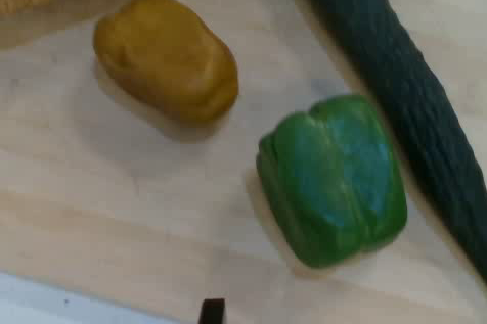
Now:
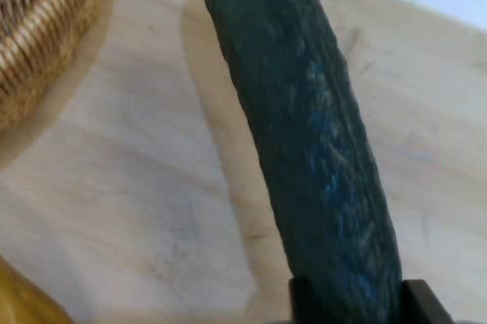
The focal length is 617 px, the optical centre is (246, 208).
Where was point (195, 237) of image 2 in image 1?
[289, 3]
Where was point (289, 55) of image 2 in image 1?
out of view
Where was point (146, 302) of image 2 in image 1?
[264, 45]
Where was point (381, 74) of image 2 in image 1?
out of view
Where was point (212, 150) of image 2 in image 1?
out of view
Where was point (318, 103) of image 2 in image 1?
out of view
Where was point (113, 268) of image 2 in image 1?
[238, 28]
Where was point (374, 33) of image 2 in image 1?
out of view
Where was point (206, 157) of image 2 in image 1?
out of view
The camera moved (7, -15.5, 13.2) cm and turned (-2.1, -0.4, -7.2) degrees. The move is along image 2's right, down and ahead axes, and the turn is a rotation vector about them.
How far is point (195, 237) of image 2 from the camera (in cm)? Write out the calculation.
In image 1: (289, 3)
Lens distortion: small
Without the rotation = (289, 3) rotated by (2.1, 0.4, 7.2) degrees = (321, -15)
Shift in y = -15 − 237 = -252 px
Pixels from centre = -15 − 208 = -223 px
Depth = (focal length × move down − pixels from centre × move ahead) ÷ shift = (617 × (-15.5) − (-223) × 13.2) ÷ (-252) = (-9563.5 − (-2943.6)) ÷ (-252) = -6619.9 ÷ (-252) = 26.3 cm
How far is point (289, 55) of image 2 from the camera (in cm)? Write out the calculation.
In image 1: out of view, so can't triangulate
Depth by eye ≈ 17.3 cm
